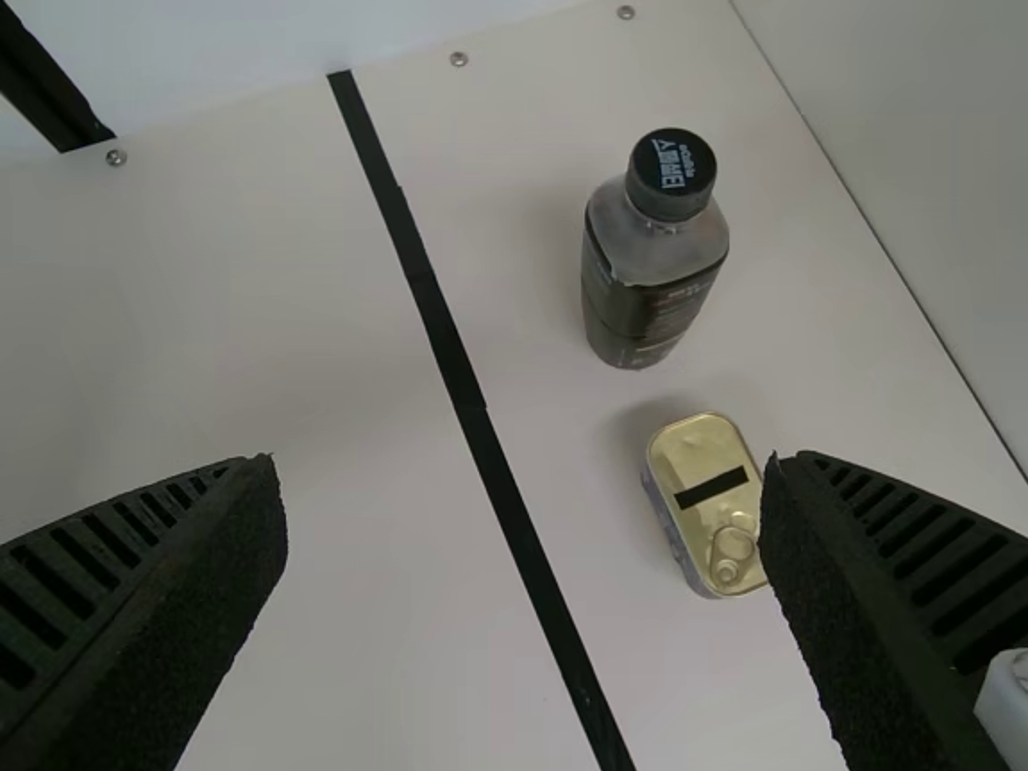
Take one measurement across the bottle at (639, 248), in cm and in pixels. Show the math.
Physical size ≈ 7.3 cm
Edge pixels: (583, 248), (726, 248)
Size in pixels = 726 − 583 = 143 px
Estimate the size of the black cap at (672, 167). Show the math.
Physical size ≈ 4.2 cm
Edge pixels: (660, 218), (682, 130)
Size in pixels = √((682 − 660)² + (218 − 130)²) = 91 px
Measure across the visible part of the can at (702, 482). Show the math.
Physical size ≈ 9.9 cm
Edge pixels: (677, 423), (749, 590)
Size in pixels = √((749 − 677)² + (590 − 423)²) = 182 px
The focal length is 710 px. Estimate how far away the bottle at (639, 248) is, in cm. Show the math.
Distance from the camera = focal length × physical size / size in pixels = 710 × 7.3 / 143 = 36.2 cm
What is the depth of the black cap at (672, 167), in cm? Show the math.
Distance from the camera = focal length × physical size / size in pixels = 710 × 4.2 / 91 = 32.8 cm
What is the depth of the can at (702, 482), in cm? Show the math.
Distance from the camera = focal length × physical size / size in pixels = 710 × 9.9 / 182 = 38.6 cm
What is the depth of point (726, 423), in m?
0.399
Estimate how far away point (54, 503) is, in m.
0.415
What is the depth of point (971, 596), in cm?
7.7
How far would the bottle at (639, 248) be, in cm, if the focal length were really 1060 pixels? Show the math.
Distance from the camera = focal length × physical size / size in pixels = 1060 × 7.3 / 143 = 54.1 cm
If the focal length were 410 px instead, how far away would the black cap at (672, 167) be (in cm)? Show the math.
Distance from the camera = focal length × physical size / size in pixels = 410 × 4.2 / 91 = 18.9 cm
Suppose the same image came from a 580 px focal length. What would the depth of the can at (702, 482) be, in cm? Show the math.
Distance from the camera = focal length × physical size / size in pixels = 580 × 9.9 / 182 = 31.5 cm
